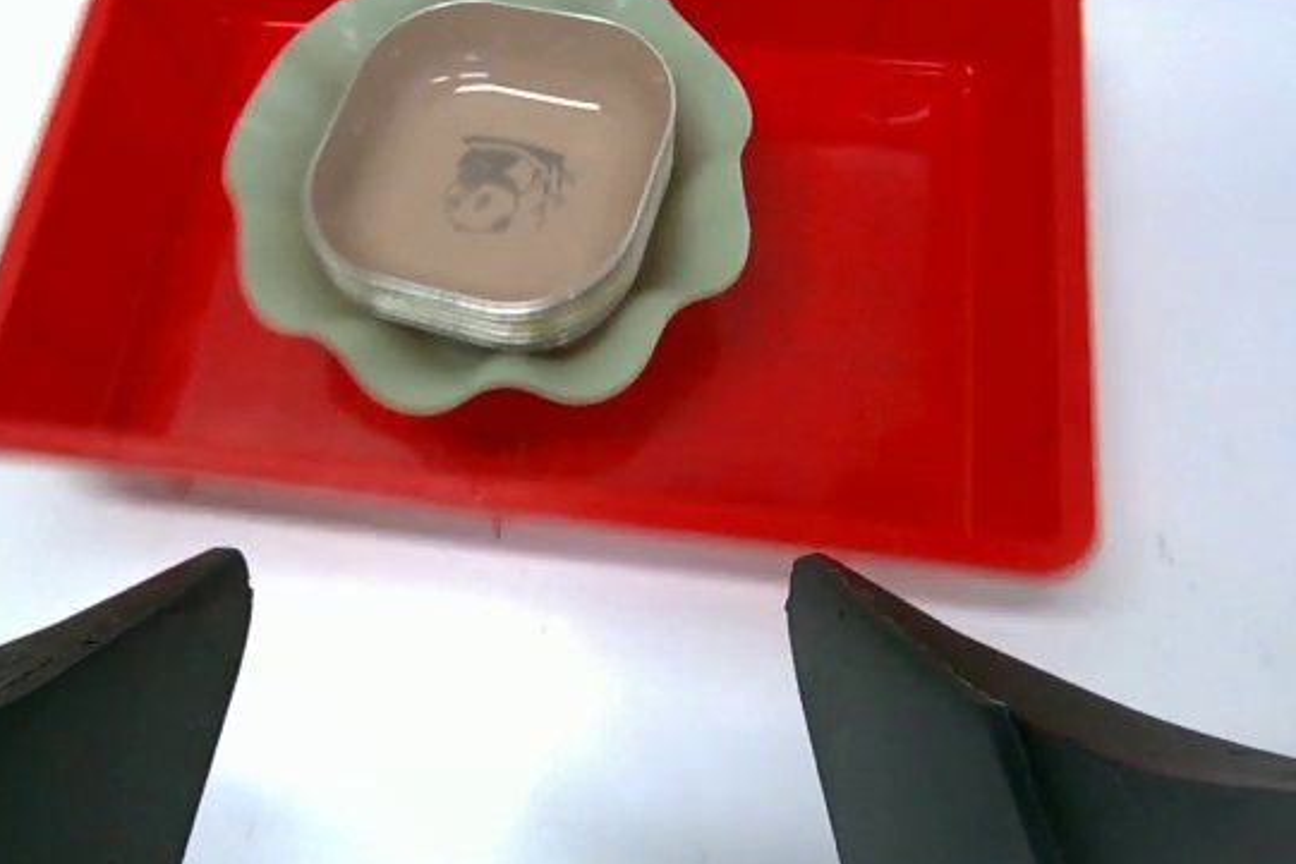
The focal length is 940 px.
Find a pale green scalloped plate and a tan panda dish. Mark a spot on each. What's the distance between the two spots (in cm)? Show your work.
Pale green scalloped plate: pixel (415, 372), depth: about 38.7 cm
Tan panda dish: pixel (494, 156), depth: about 42.9 cm
Gap in the image plane: about 10.7 cm
Depth gap = 42.9 - 38.7 = 4.2 cm
Distance = sqrt(gap in the image plane^2 + depth gap^2) = sqrt(10.7^2 + 4.2^2) = 11.5 cm
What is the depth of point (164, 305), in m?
0.46
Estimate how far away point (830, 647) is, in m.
0.13
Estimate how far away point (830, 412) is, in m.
0.42
